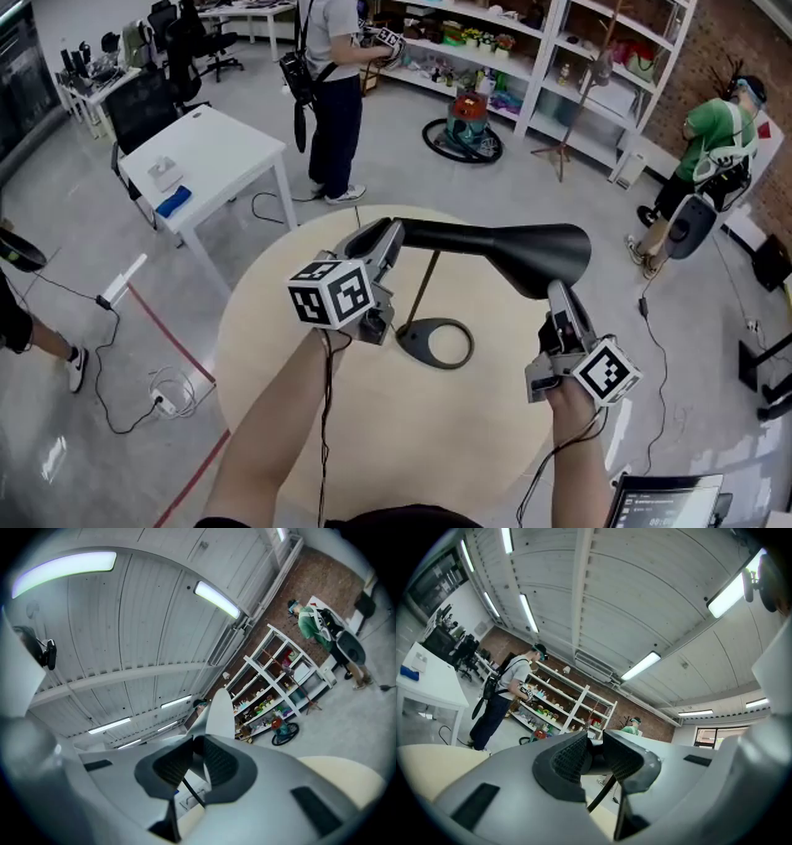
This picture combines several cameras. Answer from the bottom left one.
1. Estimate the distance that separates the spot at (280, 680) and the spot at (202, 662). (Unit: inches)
92.0 in
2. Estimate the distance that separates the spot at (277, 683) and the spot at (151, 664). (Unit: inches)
121.1 in
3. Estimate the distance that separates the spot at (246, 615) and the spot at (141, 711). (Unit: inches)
174.7 in
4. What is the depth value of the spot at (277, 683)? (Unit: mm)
2002 mm
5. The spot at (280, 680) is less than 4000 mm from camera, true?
yes
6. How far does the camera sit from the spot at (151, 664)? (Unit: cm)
181.7 cm
